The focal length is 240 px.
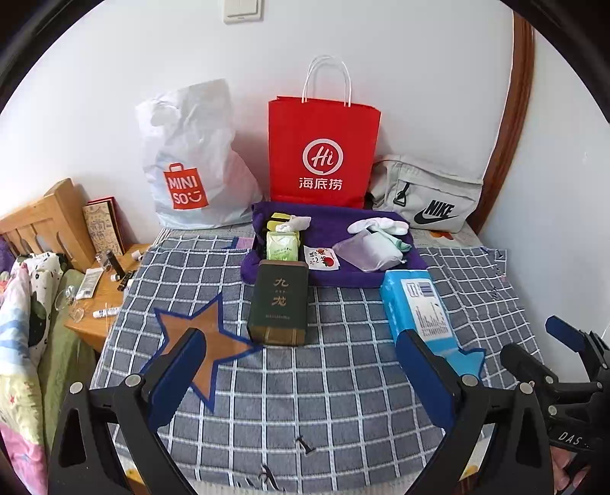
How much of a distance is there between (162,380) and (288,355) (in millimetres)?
273

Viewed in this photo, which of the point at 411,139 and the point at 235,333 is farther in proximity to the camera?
the point at 411,139

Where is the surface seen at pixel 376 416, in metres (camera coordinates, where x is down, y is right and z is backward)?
(0.208, 0.102, -0.261)

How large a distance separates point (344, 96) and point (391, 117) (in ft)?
0.449

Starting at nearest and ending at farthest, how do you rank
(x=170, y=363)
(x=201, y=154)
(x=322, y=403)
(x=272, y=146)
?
(x=170, y=363) < (x=322, y=403) < (x=201, y=154) < (x=272, y=146)

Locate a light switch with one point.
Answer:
(243, 9)

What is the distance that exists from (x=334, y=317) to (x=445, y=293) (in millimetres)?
248

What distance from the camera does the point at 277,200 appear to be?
53.7 centimetres

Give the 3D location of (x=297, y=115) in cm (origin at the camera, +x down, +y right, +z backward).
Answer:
(-28.7, -0.8, -38.8)

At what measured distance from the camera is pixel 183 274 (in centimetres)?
41.1

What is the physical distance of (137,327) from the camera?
1.038 feet

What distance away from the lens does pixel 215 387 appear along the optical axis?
0.276 metres

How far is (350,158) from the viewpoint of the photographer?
0.455 m

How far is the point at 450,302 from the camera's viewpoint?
1.311 ft

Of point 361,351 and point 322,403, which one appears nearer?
point 322,403

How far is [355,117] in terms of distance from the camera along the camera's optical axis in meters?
0.390

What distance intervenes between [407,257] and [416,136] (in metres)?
0.354

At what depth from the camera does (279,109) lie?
1.240 feet
